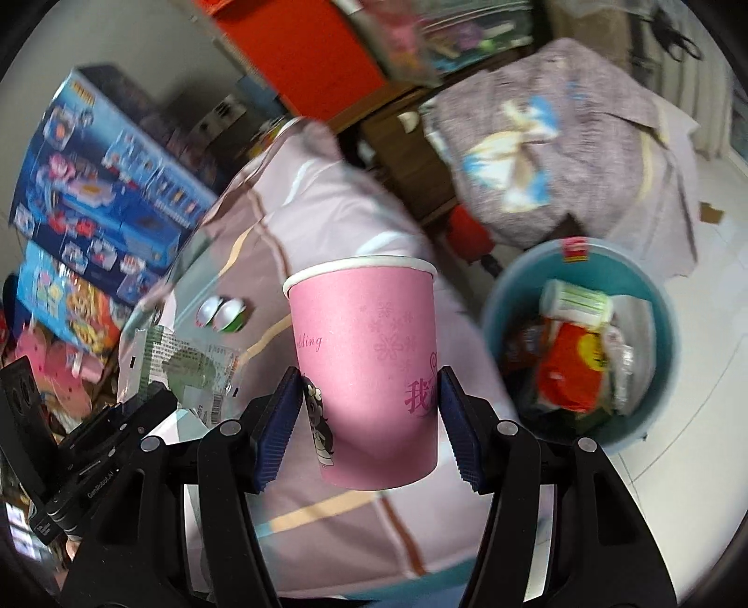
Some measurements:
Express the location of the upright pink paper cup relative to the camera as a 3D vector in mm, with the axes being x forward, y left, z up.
[94, 0, -21]
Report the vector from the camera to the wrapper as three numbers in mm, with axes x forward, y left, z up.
[190, 148, -51]
